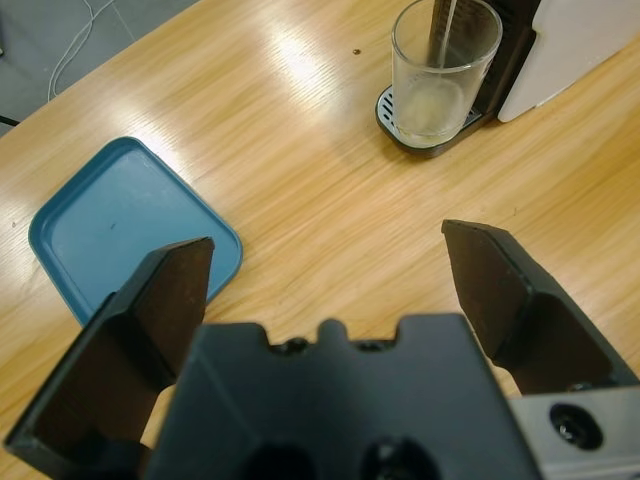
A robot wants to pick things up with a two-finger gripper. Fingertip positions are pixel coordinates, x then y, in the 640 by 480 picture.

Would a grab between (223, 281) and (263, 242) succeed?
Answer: No

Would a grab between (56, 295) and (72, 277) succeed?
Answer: Yes

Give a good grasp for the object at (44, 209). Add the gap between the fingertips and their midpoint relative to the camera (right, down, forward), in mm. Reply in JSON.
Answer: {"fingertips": [[160, 188], [183, 160]], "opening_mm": 41, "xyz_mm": [-174, -95, 333]}

